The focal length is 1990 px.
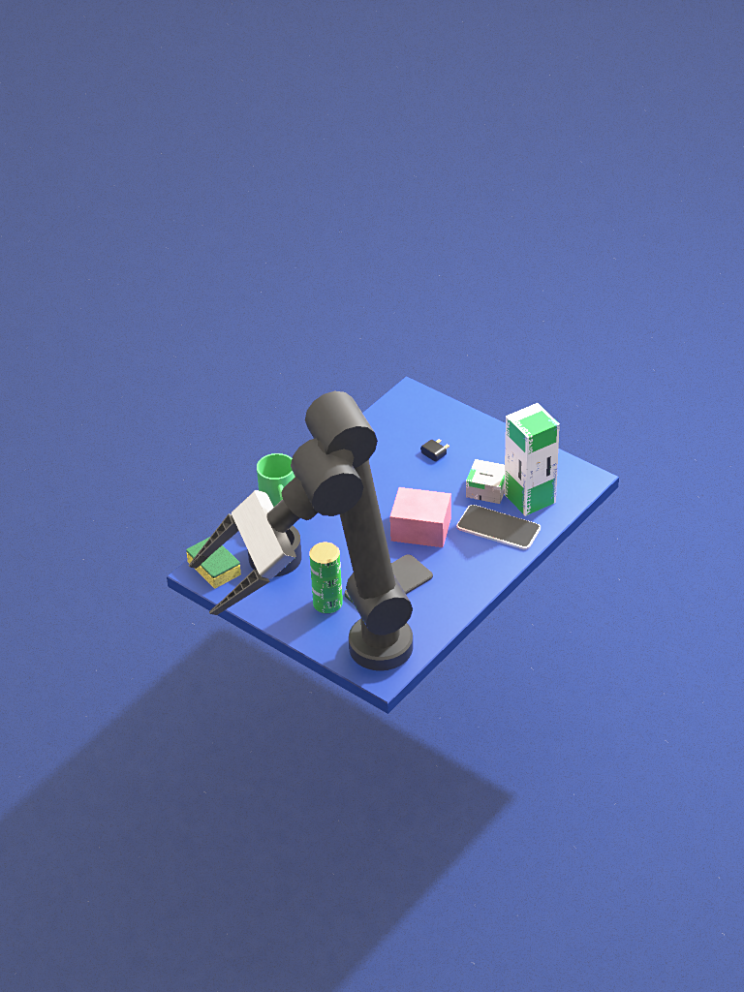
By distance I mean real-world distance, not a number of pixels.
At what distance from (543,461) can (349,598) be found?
1.448 feet

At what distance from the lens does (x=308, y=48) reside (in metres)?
6.284

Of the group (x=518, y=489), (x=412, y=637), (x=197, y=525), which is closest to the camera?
(x=412, y=637)

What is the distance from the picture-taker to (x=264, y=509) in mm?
3148

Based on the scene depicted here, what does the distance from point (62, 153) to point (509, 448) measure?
105.08 inches

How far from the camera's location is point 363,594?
3347 millimetres

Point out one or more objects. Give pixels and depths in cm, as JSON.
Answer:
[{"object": "can", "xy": [325, 577], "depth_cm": 347.8}]

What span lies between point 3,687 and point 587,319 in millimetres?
1856

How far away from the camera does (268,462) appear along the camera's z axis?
12.196ft

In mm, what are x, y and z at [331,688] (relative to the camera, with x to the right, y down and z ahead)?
(-87, 415, 4294)

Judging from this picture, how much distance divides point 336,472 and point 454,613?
591mm

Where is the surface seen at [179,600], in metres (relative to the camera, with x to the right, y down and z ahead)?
(-0.436, 0.236, 4.504)

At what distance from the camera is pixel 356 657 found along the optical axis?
135.51 inches

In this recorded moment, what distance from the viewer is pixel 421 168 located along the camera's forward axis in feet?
18.921

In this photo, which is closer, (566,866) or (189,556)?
(189,556)

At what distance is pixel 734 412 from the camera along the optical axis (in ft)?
16.163

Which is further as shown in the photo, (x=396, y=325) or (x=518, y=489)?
(x=396, y=325)

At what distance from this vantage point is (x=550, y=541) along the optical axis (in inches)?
144.29
